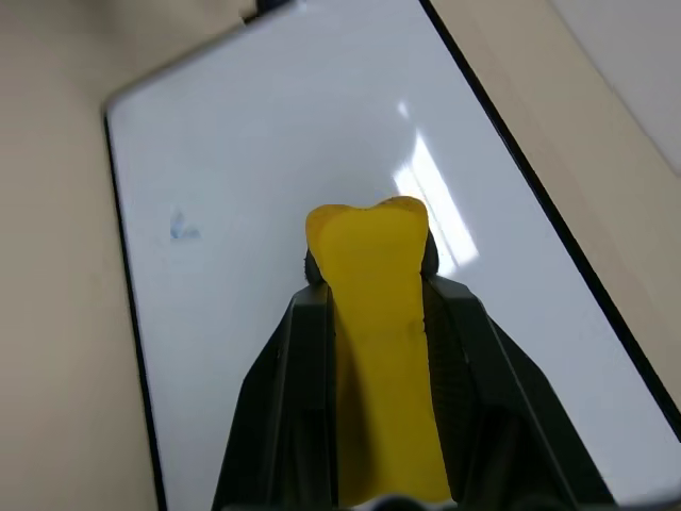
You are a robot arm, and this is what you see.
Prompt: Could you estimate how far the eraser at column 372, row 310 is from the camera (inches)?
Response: I'd say 3.6 inches.

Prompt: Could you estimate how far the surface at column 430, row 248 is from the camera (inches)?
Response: I'd say 4.0 inches.

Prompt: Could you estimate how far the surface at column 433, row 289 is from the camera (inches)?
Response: I'd say 3.5 inches.

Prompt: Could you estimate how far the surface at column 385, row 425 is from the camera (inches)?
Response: I'd say 3.3 inches.

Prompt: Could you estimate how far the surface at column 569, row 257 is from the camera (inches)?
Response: I'd say 6.6 inches.

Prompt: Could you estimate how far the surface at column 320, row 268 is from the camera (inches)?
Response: I'd say 3.8 inches.

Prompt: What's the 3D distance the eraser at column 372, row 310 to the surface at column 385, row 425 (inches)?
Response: Approximately 0.9 inches.

